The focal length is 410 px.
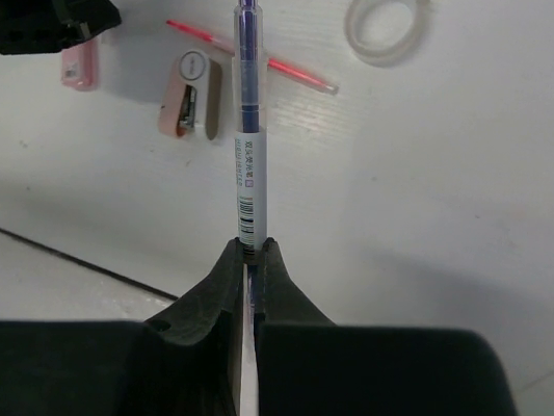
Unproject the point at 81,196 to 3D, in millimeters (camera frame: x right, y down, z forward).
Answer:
(-171, -11, 353)

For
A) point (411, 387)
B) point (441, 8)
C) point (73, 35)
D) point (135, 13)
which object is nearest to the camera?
point (411, 387)

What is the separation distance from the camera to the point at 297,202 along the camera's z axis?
12.10 inches

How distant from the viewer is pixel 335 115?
295 mm

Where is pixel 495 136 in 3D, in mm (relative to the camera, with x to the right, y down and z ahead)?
(145, -48, 271)

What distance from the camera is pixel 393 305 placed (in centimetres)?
29.8

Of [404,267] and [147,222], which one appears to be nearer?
[404,267]

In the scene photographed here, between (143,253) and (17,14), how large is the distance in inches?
7.60

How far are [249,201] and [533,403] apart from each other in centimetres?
27.5

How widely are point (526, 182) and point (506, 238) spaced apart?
3.9cm

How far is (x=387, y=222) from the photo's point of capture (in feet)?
0.963

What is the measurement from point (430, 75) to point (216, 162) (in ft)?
0.550

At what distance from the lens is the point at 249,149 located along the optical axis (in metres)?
0.124

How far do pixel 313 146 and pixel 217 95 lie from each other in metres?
0.082

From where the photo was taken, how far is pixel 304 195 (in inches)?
12.04

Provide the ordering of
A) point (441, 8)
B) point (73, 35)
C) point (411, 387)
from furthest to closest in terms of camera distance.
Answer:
point (441, 8), point (73, 35), point (411, 387)

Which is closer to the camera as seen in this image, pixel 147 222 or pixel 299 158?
pixel 299 158

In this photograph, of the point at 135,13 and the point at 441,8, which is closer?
the point at 441,8

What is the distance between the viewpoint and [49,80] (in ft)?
1.147

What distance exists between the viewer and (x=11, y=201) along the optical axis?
37.2cm

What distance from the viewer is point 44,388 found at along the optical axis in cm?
3.1

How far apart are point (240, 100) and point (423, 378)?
0.101 m

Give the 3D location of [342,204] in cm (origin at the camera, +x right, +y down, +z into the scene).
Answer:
(4.8, -0.3, 30.0)
